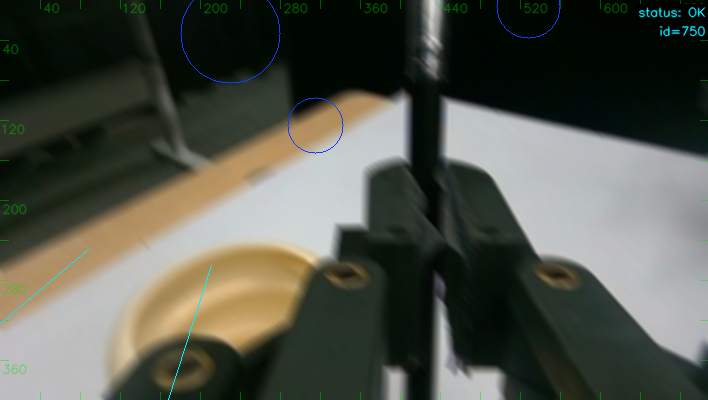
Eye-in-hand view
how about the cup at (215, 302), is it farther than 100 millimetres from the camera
Yes.

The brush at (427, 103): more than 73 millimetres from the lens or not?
Yes.

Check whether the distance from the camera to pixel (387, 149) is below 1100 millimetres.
Yes.

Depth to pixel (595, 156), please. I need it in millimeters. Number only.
480

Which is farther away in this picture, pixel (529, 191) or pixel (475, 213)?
pixel (529, 191)

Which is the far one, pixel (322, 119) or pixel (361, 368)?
pixel (322, 119)

